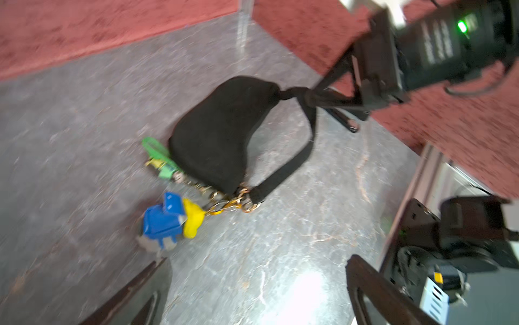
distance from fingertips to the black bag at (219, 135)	27.2 centimetres
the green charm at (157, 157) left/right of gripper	left
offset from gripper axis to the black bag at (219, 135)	left 7.1 centimetres / down 2.6 centimetres
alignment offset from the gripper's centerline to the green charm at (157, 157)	left 17.2 centimetres / down 4.8 centimetres
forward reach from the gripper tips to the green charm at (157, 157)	22.0 centimetres
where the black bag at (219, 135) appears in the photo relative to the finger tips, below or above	above
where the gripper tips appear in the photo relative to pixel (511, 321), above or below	above
